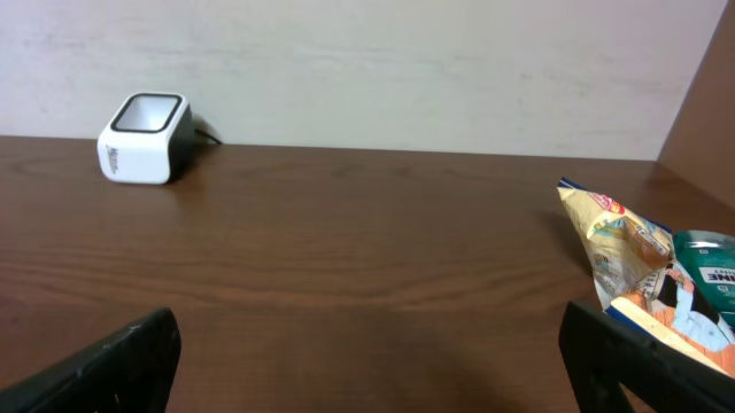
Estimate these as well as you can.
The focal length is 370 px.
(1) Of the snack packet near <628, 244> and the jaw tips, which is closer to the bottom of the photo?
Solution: the jaw tips
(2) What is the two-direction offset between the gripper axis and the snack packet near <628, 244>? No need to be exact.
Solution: right by 23 centimeters; down by 9 centimeters
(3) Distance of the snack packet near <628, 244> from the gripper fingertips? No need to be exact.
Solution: 32 centimeters
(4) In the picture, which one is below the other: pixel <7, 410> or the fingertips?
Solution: pixel <7, 410>
